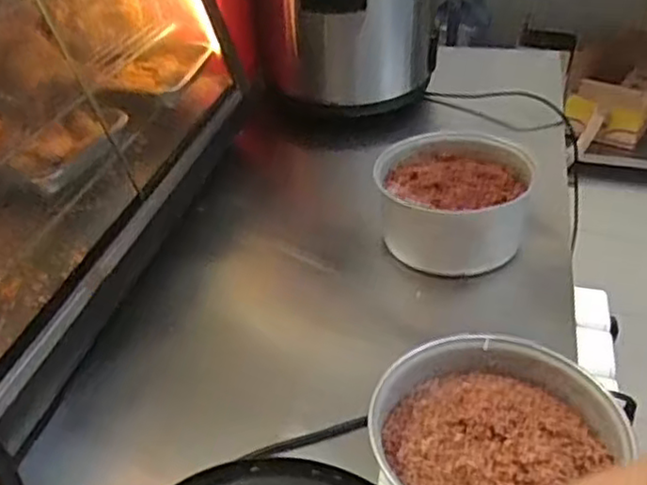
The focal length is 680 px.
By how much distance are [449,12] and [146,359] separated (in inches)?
63.62

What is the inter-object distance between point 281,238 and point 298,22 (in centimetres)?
54.5

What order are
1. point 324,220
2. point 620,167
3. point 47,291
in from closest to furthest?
point 47,291 → point 324,220 → point 620,167

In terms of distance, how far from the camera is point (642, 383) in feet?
6.51

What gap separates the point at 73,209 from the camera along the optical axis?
3.092ft

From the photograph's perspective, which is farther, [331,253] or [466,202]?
[331,253]

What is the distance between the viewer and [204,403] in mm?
1512

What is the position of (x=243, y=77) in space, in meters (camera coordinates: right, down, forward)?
(-0.162, -0.331, 1.354)

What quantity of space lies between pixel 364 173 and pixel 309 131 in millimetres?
165

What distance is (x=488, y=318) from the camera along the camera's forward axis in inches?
43.90

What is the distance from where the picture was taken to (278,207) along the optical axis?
62.66 inches

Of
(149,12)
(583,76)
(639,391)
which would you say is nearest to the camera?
(149,12)

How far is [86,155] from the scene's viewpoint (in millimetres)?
965

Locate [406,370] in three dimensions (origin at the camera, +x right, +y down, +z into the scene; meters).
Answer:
(0.087, 0.135, 0.718)

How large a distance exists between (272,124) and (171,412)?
0.67 meters

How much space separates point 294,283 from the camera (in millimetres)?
1711

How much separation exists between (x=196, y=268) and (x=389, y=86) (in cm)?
59.5

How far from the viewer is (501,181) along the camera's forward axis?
41.37 inches

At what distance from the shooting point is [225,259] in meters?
1.58

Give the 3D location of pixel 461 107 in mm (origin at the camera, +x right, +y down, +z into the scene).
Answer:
(301, -296, 1498)

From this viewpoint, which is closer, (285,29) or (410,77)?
(285,29)

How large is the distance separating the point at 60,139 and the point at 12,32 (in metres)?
0.17

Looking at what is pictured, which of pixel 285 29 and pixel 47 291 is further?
pixel 285 29
